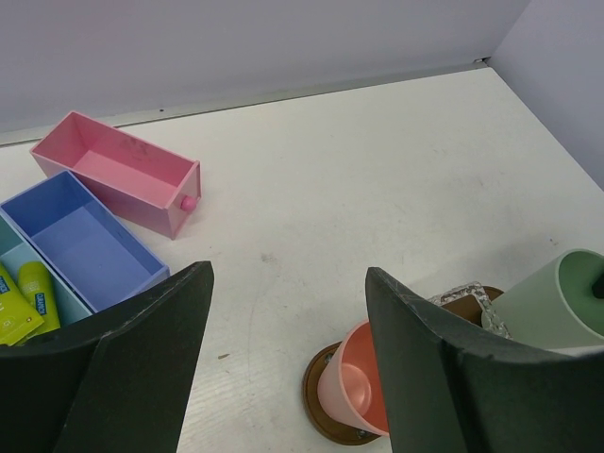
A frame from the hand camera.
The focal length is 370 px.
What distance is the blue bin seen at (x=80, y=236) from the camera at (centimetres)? Approximately 43.6 centimetres
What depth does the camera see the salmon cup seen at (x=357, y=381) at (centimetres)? Approximately 39.5 centimetres
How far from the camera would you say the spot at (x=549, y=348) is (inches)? Approximately 14.4 inches
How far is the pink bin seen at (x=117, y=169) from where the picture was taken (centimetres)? Approximately 48.8 centimetres
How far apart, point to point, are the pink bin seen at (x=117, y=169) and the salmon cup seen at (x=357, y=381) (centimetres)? Approximately 39.9 centimetres
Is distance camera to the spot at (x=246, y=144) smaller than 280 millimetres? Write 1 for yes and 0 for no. 0
